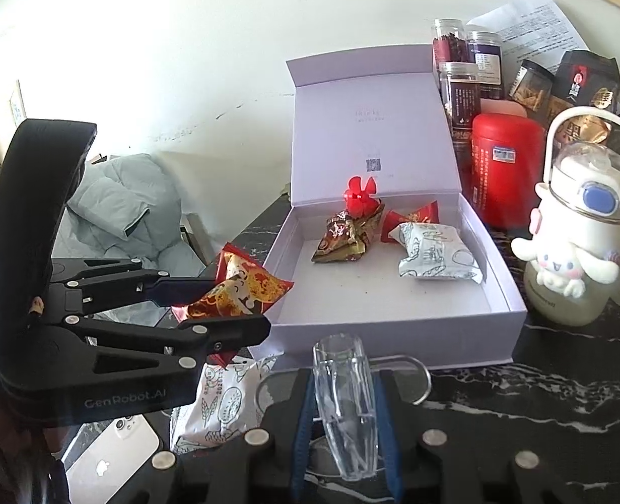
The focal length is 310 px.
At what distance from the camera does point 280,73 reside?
0.609 metres

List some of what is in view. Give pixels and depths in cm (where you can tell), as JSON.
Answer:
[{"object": "red canister", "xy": [507, 171], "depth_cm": 32.6}, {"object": "clear plastic cup", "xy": [346, 402]}, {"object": "white cartoon bottle", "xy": [583, 246], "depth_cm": 16.7}]

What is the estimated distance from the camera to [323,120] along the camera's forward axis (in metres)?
0.436

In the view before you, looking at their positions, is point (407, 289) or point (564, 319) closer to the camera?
point (564, 319)

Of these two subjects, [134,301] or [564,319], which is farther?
[564,319]

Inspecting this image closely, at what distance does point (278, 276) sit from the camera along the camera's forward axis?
0.332m

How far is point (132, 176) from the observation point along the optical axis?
81.3cm

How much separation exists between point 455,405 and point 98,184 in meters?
0.911

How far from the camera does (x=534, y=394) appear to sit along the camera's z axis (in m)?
0.175

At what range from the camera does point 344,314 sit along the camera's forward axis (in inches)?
11.76

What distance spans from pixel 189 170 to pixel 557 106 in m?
0.904

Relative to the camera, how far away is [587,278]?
0.545ft

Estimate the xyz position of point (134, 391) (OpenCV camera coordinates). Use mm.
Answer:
(-64, 46, 89)

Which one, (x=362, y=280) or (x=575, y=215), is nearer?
(x=575, y=215)

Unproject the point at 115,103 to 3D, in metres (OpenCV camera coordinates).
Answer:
(-0.678, -0.536, 0.830)

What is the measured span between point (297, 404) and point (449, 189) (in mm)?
355

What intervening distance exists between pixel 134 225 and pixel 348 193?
24.48 inches

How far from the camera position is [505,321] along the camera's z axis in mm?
187
